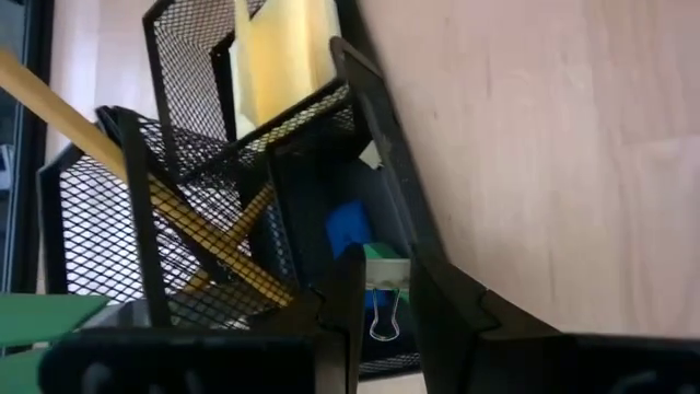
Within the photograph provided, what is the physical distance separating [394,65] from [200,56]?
0.121m

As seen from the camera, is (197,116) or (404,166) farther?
(197,116)

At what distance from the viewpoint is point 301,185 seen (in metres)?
0.171

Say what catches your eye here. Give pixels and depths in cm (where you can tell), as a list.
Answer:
- mesh organizer [165, 208]
- green binder clip [383, 271]: 10.5 cm

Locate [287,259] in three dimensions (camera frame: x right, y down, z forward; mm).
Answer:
(-28, 25, 149)

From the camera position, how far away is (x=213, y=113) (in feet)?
0.680

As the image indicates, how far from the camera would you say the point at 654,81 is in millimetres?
123

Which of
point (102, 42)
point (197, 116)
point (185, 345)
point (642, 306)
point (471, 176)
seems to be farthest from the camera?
point (102, 42)

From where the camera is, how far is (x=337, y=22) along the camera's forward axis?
166mm

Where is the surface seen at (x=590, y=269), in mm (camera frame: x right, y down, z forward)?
(86, 25, 128)

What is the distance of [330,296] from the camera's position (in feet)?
0.230

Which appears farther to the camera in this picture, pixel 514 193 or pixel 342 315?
pixel 514 193

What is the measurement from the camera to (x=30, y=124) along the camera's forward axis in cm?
37.4

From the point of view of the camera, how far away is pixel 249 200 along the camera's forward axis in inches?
6.37

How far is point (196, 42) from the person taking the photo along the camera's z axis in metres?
0.212

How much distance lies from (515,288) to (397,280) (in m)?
0.062

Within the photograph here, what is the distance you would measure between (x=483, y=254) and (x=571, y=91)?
7.2 centimetres

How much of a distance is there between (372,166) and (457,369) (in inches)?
4.63
